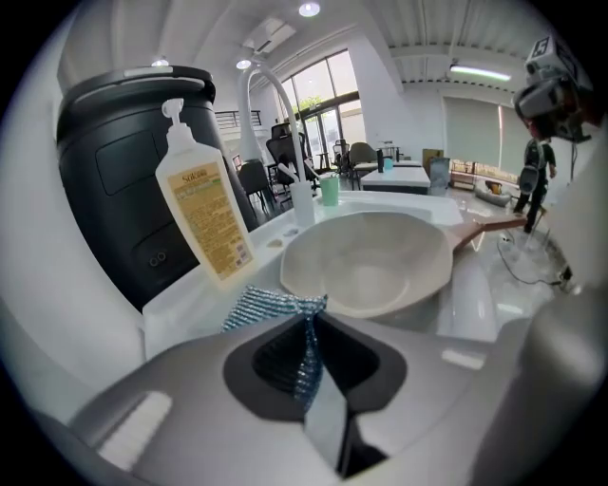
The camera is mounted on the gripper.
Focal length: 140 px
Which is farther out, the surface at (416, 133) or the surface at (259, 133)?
surface at (259, 133)
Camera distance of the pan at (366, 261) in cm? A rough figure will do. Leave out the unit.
33
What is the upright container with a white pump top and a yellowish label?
It is a pump bottle that appears to hold liquid soap.
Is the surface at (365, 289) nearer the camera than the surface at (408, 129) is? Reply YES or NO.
YES
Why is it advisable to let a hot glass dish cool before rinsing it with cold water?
Sudden cooling may crack it.
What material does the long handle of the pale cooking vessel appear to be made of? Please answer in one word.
Wood
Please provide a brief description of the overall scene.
A wide-angle view from a gripper shows a white sink area inside a bright, spacious room with large windows. Kitchen items rest on and around the sink, while tables and chairs stand in the background. A person in dark clothing is visible on the right side.
